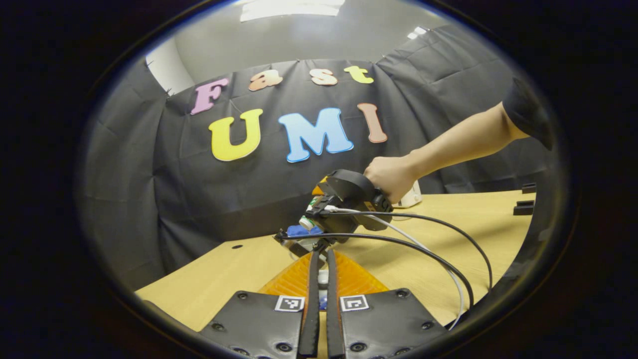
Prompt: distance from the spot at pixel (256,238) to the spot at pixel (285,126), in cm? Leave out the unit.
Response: 72

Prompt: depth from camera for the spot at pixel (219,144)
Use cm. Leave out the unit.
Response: 76

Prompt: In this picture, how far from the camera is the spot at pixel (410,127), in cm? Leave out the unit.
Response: 88

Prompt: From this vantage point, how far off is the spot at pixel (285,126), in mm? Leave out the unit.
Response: 829

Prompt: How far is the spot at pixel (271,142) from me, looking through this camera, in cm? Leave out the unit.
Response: 81

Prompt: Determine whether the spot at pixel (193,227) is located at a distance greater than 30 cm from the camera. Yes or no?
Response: yes

